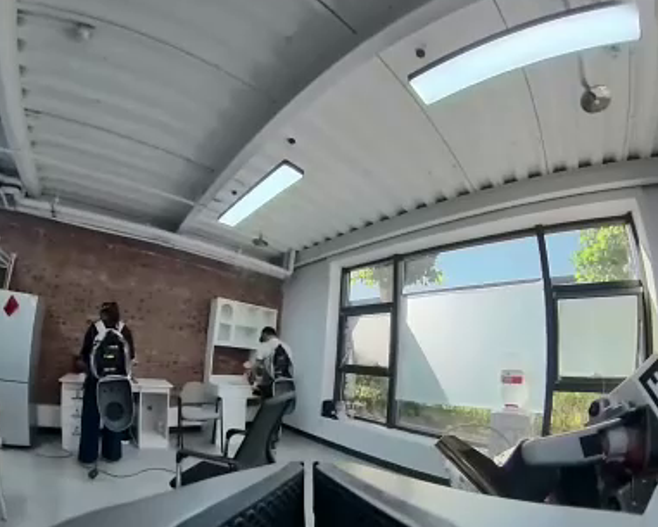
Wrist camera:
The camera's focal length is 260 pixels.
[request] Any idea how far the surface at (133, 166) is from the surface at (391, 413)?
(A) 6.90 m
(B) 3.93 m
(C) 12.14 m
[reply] (B)
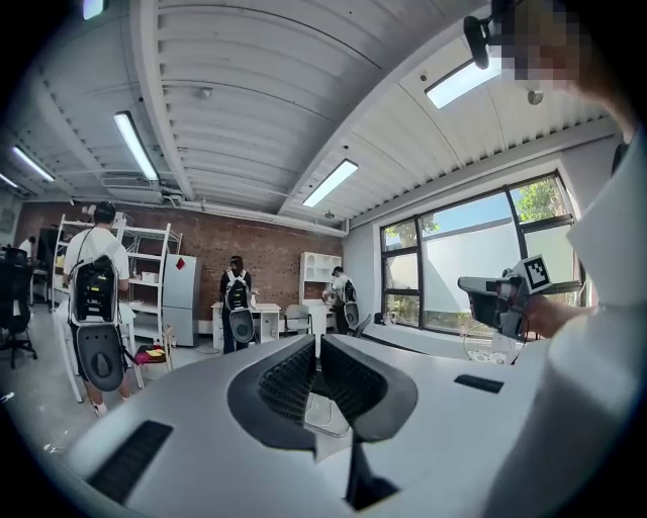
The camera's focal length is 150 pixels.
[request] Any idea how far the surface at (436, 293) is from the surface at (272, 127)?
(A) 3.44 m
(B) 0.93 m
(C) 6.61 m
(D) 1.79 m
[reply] (A)
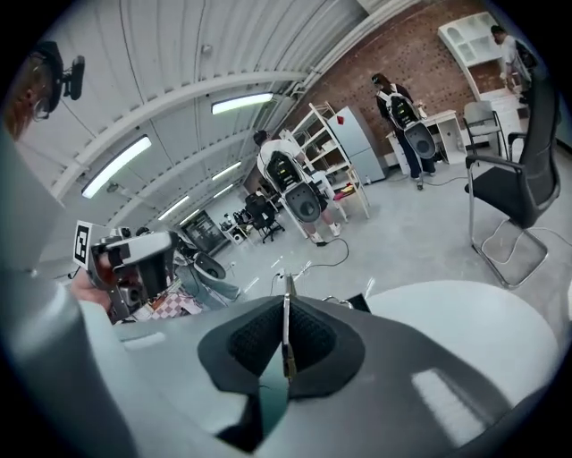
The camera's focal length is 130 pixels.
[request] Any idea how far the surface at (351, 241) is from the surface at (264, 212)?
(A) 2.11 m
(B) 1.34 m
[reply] (A)
